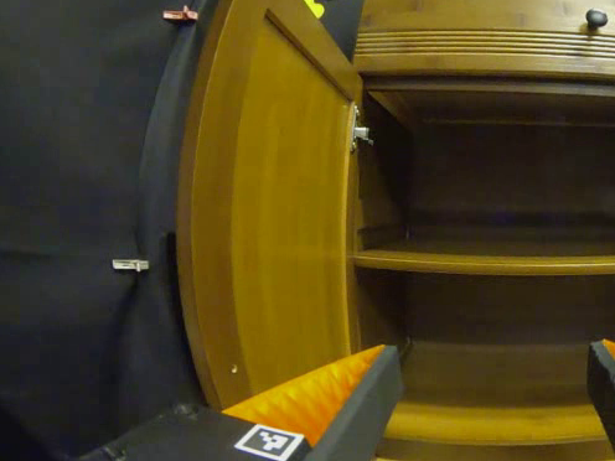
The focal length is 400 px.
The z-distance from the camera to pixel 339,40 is 88.3 cm.
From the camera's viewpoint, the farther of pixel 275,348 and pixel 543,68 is pixel 543,68.
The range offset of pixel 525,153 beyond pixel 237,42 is 46.8 cm.
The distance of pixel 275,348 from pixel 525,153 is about 63.9 cm.
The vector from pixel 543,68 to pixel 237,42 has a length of 33.2 cm.
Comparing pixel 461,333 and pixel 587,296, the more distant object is pixel 461,333.
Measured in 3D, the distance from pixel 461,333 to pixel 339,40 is 82.3 cm.
